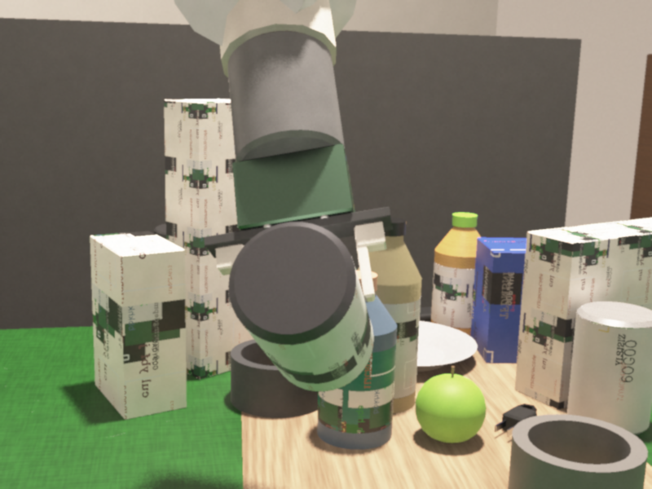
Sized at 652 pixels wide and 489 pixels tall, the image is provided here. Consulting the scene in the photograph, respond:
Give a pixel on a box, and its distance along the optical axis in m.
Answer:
(139,322), 0.742 m

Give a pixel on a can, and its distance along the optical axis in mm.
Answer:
[303,305], 404 mm

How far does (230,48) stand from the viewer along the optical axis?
1.693 feet

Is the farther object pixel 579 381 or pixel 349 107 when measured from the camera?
pixel 349 107

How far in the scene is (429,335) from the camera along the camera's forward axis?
986 mm

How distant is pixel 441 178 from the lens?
54.18 inches

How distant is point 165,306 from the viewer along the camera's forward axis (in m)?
0.75

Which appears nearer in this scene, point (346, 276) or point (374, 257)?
point (346, 276)

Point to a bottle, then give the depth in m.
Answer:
[455,275], 0.992 m

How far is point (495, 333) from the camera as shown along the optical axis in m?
0.92

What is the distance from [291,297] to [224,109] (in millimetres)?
450

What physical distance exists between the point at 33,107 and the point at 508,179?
2.558 feet

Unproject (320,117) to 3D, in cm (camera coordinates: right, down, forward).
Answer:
(-0.3, -7.6, 48.6)

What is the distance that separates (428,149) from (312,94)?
35.14 inches

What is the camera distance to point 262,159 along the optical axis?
49.2 centimetres

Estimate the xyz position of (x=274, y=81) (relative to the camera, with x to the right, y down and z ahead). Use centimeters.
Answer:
(-3.1, -9.8, 48.8)

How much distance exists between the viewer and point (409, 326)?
771 mm

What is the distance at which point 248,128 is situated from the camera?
0.49 m

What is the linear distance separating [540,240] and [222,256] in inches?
16.52

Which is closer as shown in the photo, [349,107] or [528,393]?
[528,393]
